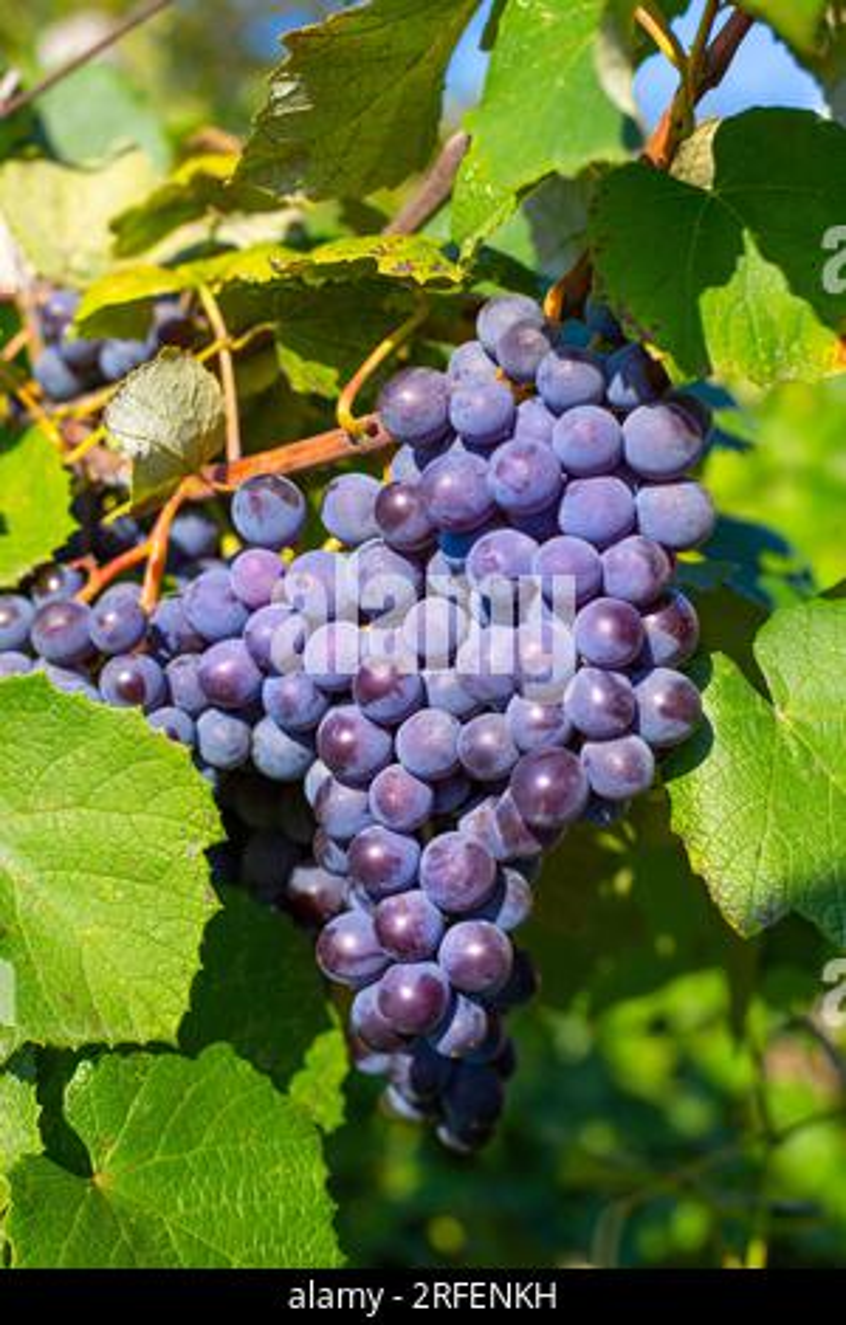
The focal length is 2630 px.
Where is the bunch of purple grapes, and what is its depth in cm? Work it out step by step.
Position in the image: (97, 356)
Edge pixels: (35, 362), (193, 328)
Apparent size = √((193 - 35)² + (362 - 328)²) = 162 px
Physical size ≈ 3.9 cm
Depth = focal length × physical size / apparent size = 2630 × 3.9 / 162 = 63.3 cm
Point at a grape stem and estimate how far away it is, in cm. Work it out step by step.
Position in the image: (229, 483)
Edge pixels: (77, 596), (373, 415)
Apparent size = √((373 - 77)² + (596 - 415)²) = 347 px
Physical size ≈ 7.3 cm
Depth = focal length × physical size / apparent size = 2630 × 7.3 / 347 = 55.3 cm
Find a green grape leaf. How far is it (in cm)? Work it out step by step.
Position in the image: (263, 1002)
Edge pixels: (221, 889), (320, 1114)
Apparent size = √((320 - 221)² + (1114 - 889)²) = 246 px
Physical size ≈ 5.4 cm
Depth = focal length × physical size / apparent size = 2630 × 5.4 / 246 = 57.7 cm
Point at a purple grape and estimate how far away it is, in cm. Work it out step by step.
Position in the image: (664, 441)
Edge pixels: (624, 435), (703, 446)
Apparent size = √((703 - 624)² + (446 - 435)²) = 80 px
Physical size ≈ 1.5 cm
Depth = focal length × physical size / apparent size = 2630 × 1.5 / 80 = 49.3 cm
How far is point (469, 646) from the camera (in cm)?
50.6
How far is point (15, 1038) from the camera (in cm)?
50.0
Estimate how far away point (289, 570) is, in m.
0.527
